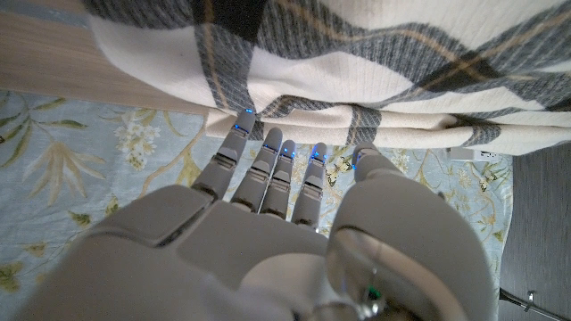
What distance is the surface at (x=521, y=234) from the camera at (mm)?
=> 1449 mm
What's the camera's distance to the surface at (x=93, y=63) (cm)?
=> 21.9 cm
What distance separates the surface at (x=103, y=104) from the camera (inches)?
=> 14.5 in
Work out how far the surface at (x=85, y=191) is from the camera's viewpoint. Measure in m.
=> 0.358 m
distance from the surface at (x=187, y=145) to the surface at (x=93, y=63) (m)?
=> 0.206 m
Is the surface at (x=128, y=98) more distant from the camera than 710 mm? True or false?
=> false
